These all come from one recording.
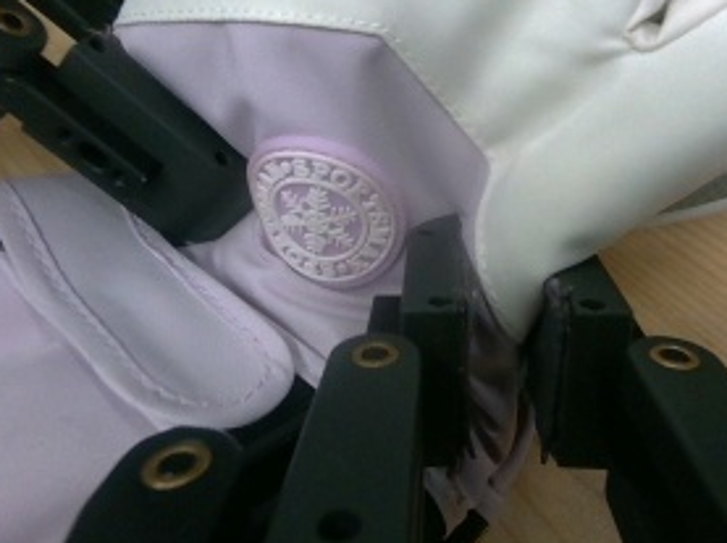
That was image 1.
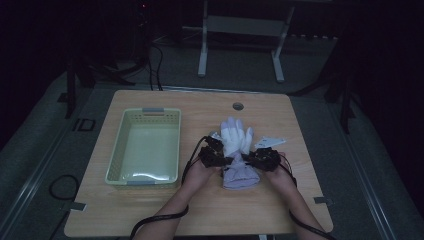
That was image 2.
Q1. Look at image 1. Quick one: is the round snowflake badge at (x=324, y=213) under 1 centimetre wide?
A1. no

